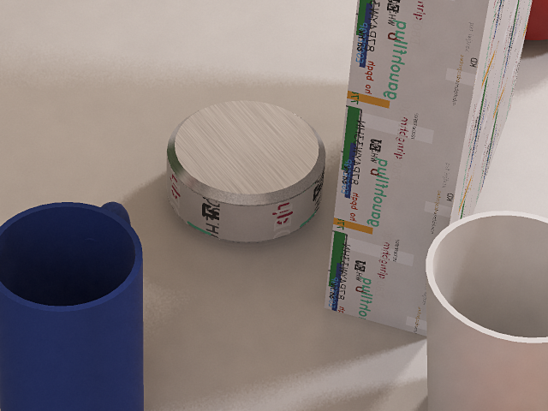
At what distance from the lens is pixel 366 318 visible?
0.776 metres

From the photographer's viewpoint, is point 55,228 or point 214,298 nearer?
point 55,228

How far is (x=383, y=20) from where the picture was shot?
0.656m

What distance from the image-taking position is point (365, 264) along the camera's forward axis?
2.467ft

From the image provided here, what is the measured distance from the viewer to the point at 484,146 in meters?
0.797

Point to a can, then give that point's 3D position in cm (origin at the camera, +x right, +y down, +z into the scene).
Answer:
(245, 171), at (-1.5, -1.8, 80.3)

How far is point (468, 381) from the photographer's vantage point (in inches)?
26.59

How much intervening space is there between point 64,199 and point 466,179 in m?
0.225

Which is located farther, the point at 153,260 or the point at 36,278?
the point at 153,260

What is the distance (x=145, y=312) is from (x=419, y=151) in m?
0.171

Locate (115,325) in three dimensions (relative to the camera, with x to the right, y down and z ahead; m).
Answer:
(-0.066, 0.050, 0.639)

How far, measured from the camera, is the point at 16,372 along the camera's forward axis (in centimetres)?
65.4

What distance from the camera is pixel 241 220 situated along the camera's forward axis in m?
0.798

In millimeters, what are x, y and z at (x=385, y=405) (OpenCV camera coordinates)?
(54, 96, 737)

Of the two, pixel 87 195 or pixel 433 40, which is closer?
pixel 433 40

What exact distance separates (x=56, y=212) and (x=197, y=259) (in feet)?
0.487

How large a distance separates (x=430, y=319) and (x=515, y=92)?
0.280m

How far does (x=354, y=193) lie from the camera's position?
28.53 inches
